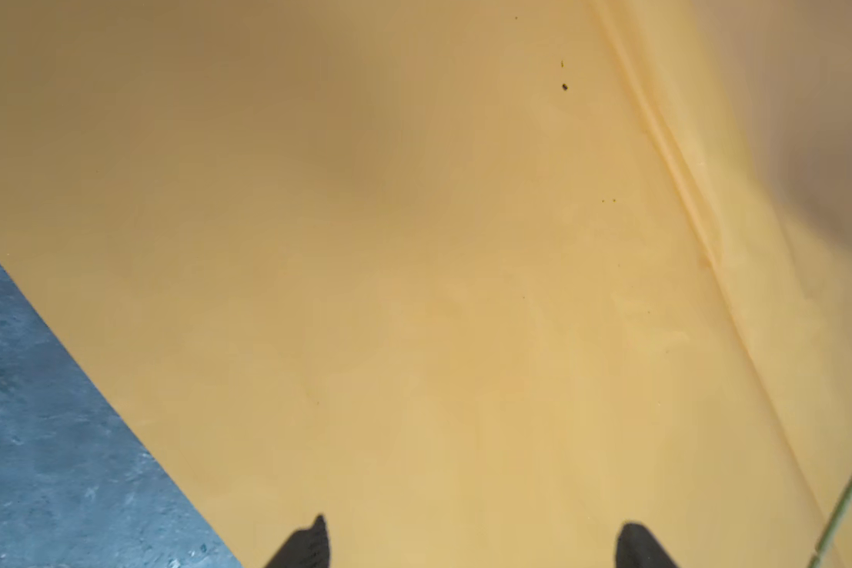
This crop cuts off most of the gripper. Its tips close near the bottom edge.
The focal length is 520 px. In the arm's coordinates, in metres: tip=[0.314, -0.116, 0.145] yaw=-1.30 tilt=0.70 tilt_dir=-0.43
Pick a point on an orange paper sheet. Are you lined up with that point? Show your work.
Orange paper sheet: at (406, 119)
Where the gripper would land if lowered vertically: (296, 415)
Gap right in the image ≈ 0.046 m
Gap up in the image ≈ 0.119 m
Image right, in the arm's axes = (cos(yaw), sin(yaw)) = (cos(-1.30), sin(-1.30)) = (0.267, -0.964)
Image up, in the arm's axes = (-sin(yaw), cos(yaw)) = (0.964, 0.267)
Move = gap right × image right + gap up × image up = 0.046 × (0.267, -0.964) + 0.119 × (0.964, 0.267) = (0.127, -0.013) m
New position = tip + move = (0.314, -0.116) + (0.127, -0.013) = (0.441, -0.129) m
Distance to move = √(0.127² + (-0.013)²) = 0.128 m
Lined up (within 0.02 m)? 0.128 ≥ 0.02, so no
